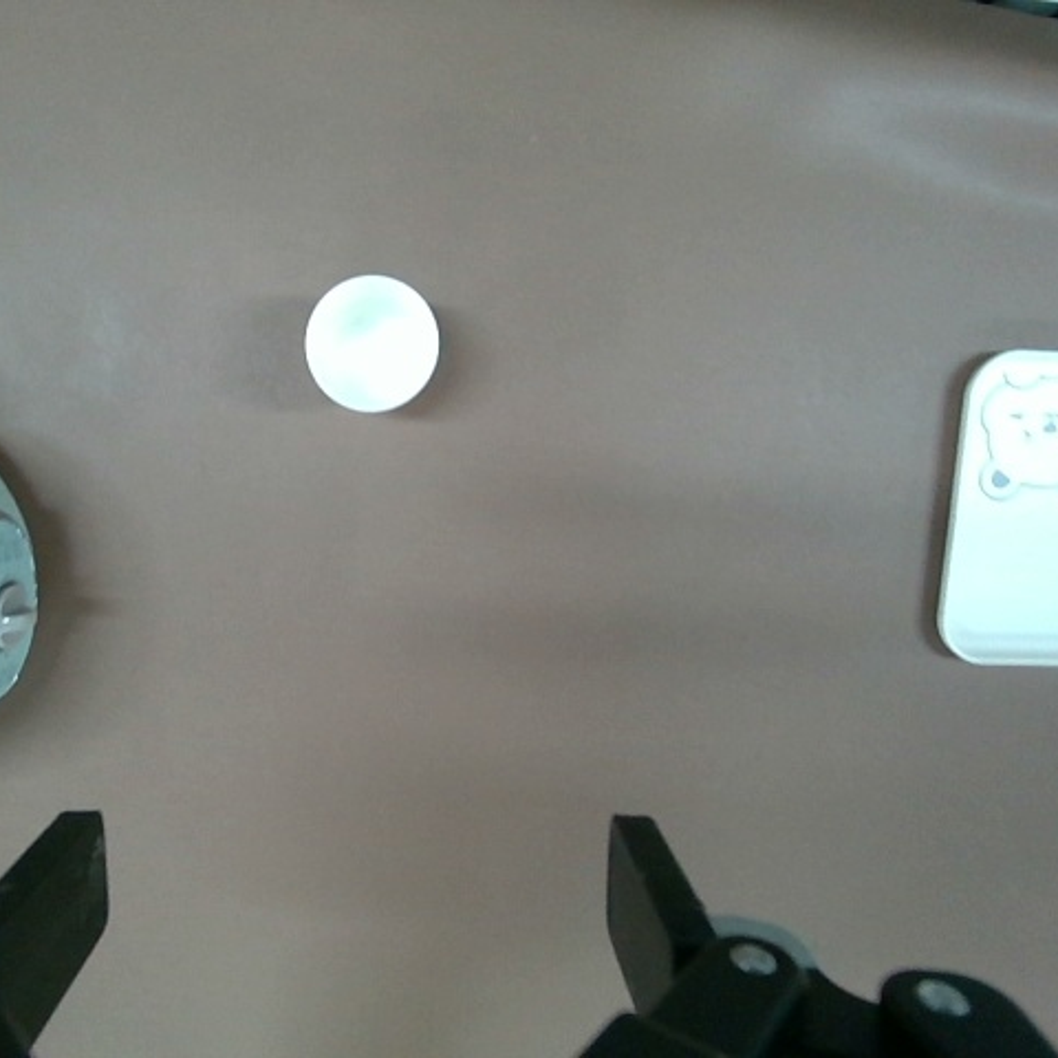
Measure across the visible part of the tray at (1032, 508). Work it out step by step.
Actual size ≈ 22.3 cm
Edges: (1022, 351), (1022, 664)
Size in pixels = 664 - 351 = 313 px
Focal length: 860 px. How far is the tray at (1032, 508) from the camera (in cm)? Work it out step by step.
Depth = focal length × actual size / size in pixels = 860 × 22.3 / 313 = 61.3 cm
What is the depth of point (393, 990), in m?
0.637
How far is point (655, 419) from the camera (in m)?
0.589
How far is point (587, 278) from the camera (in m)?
0.575
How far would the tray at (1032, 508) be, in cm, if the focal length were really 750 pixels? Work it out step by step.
Depth = focal length × actual size / size in pixels = 750 × 22.3 / 313 = 53.4 cm
